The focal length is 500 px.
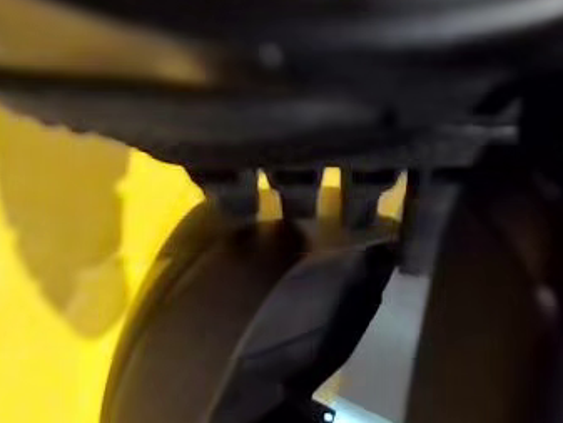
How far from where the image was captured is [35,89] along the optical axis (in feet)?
0.220

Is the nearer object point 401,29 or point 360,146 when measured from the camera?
point 401,29

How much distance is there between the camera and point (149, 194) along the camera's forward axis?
0.191m

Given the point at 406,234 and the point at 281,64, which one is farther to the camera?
the point at 406,234

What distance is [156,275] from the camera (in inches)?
8.03

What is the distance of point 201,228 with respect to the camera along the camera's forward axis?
0.213m

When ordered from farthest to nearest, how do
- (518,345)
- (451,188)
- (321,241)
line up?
(321,241) → (451,188) → (518,345)

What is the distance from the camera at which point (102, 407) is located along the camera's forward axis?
0.683 feet

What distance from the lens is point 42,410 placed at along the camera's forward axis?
0.184m

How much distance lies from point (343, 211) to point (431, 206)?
0.210 ft

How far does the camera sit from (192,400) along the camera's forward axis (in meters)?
0.187

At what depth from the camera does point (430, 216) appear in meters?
0.106

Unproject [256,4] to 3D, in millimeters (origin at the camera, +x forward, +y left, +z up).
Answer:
(51, 2, 20)

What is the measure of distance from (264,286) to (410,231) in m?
0.079

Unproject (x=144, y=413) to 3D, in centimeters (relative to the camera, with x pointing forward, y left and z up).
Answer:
(19.6, 5.3, -8.0)

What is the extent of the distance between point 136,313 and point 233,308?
0.146 feet

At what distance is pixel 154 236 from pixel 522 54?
0.170 meters

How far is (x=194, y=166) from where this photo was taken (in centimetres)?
9.9

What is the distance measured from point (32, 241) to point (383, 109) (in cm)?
12.9

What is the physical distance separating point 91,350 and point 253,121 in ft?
0.522

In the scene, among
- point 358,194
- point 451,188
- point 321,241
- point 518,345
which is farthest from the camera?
point 321,241

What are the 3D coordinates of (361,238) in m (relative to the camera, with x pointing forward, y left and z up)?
(0.174, -0.029, -0.010)

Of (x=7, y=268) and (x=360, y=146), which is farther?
(x=7, y=268)
